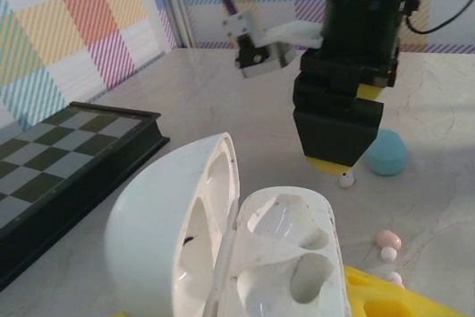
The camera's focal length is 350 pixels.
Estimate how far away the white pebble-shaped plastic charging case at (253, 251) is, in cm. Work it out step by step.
True span ≈ 3.9 cm
Endpoints: (106, 251), (339, 251)
Apparent span = 339 − 106 = 233 px
Distance = focal length × true span / apparent span = 350 × 3.9 / 233 = 5.9 cm
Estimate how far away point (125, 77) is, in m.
0.734
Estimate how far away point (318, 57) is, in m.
0.238
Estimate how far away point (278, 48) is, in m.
0.273
